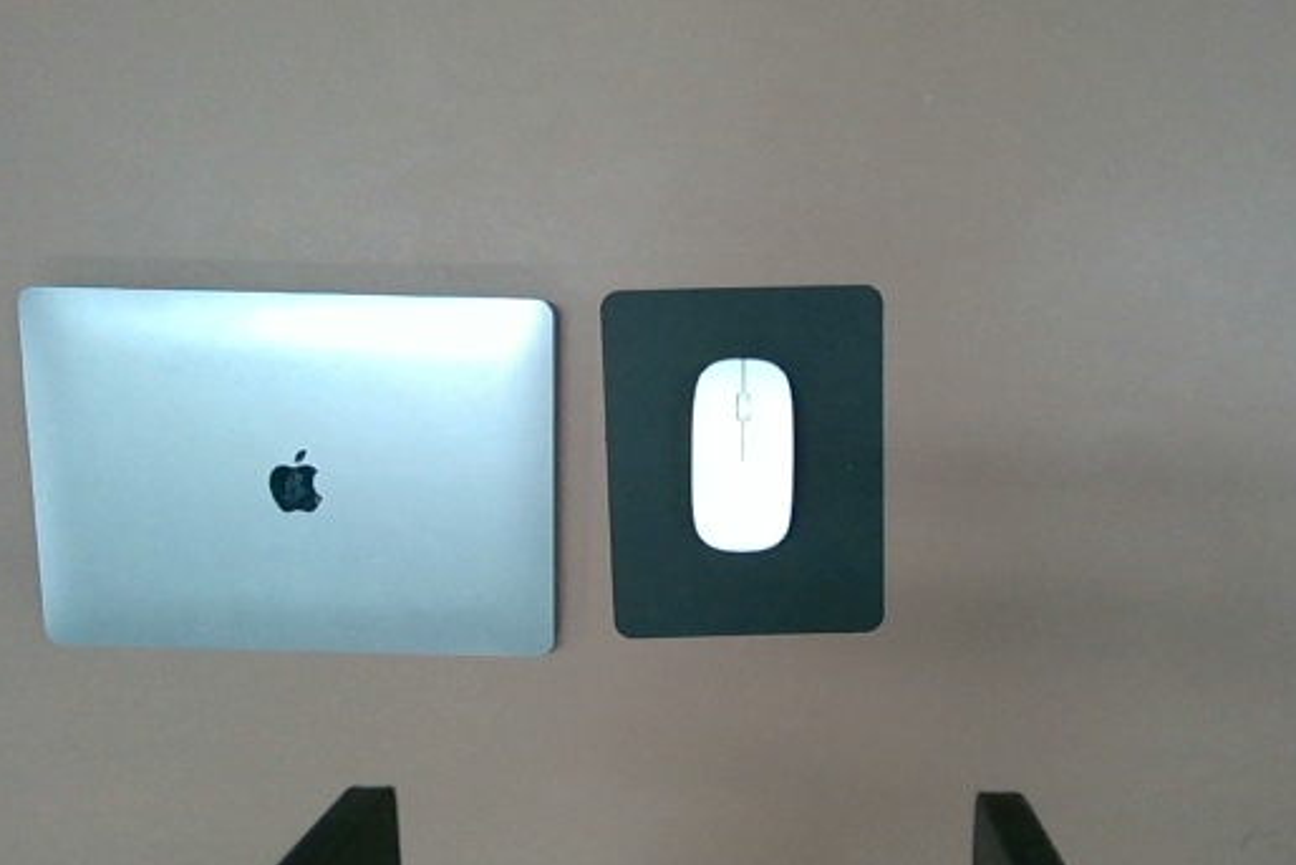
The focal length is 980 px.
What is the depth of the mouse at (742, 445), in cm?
57.2
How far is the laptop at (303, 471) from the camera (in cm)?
57.3
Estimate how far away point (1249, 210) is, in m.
0.572
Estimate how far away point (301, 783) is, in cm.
60.4
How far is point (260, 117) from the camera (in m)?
0.548
